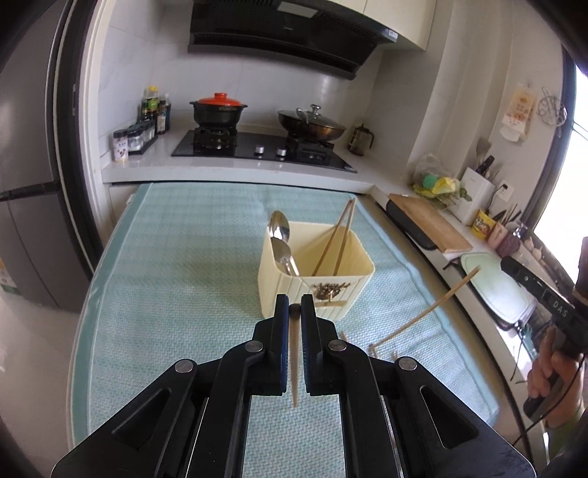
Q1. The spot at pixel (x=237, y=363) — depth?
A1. Around 6.9cm.

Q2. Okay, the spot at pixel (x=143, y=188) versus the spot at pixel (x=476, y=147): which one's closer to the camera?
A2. The closer one is the spot at pixel (x=143, y=188).

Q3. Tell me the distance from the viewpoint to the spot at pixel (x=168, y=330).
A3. I'd say 31.0cm.

